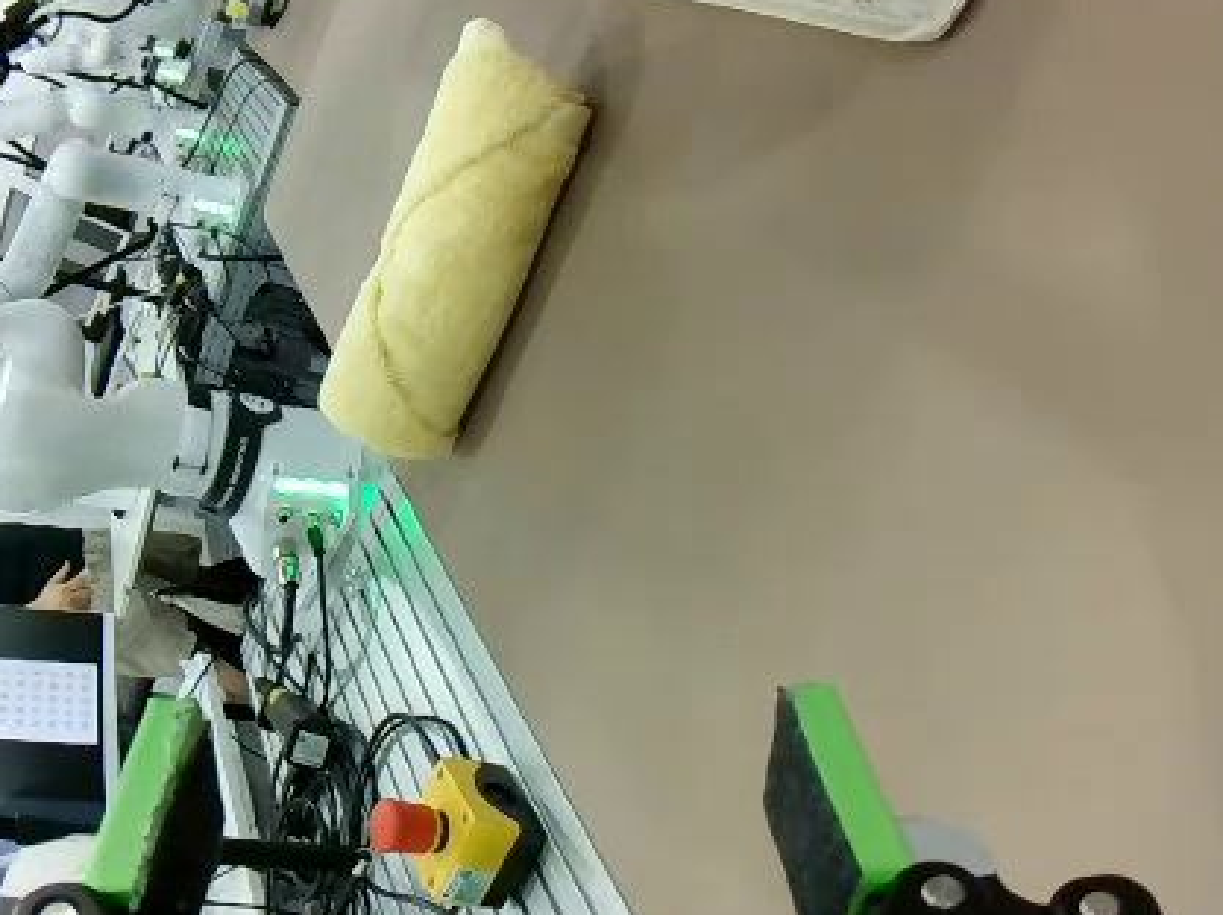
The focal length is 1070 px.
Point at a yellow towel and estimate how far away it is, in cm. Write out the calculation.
Position in the image: (447, 247)
Endpoints: (378, 450), (533, 60)
Size in pixels = √((533 − 378)² + (450 − 60)²) = 420 px
Physical size ≈ 21.8 cm
Depth = focal length × physical size ÷ size in pixels = 1070 × 21.8 ÷ 420 = 55.5 cm
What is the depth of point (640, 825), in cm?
37.9
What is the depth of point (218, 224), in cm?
209.0
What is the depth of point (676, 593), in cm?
39.4
